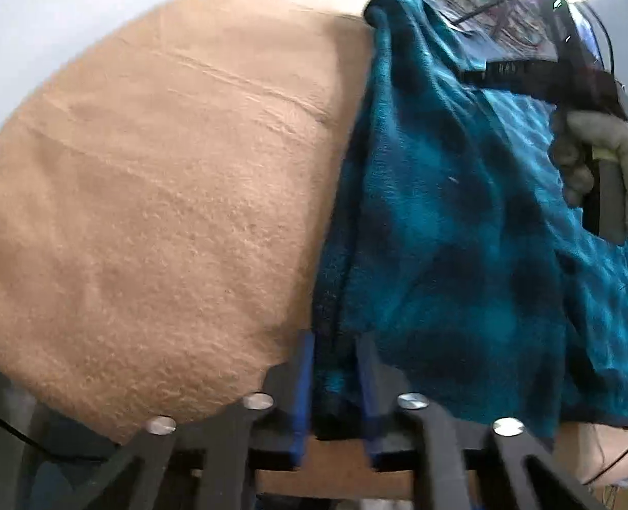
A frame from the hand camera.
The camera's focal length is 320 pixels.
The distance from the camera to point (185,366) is 0.109 meters.
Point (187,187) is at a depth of 0.138 meters.
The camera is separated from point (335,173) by 0.173 meters.
